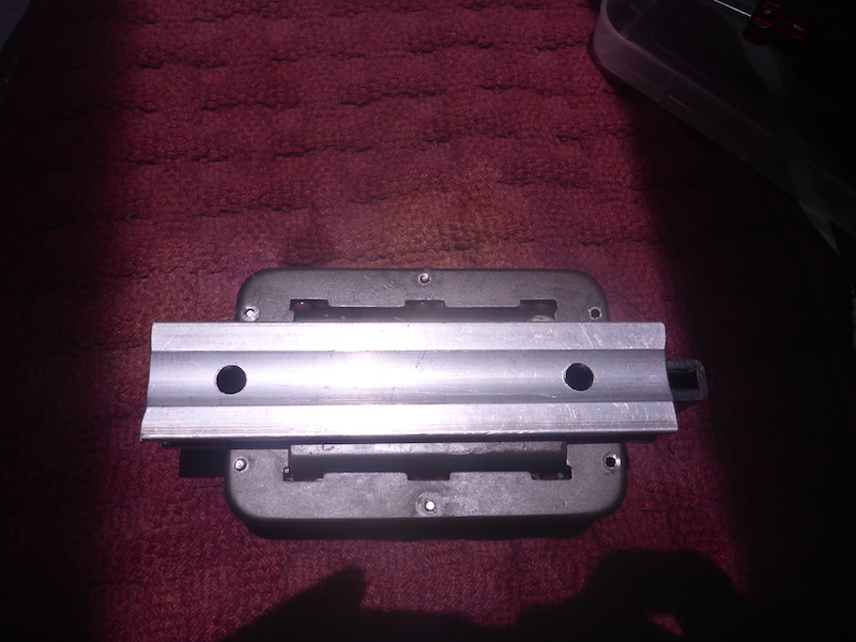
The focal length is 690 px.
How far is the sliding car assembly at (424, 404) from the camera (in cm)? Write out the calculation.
Edges: (147, 394), (705, 394)
Actual span ≈ 22.9 cm
Span in the image = 705 - 147 = 558 px
Distance from the camera = focal length × actual span / span in the image = 690 × 22.9 / 558 = 28.3 cm
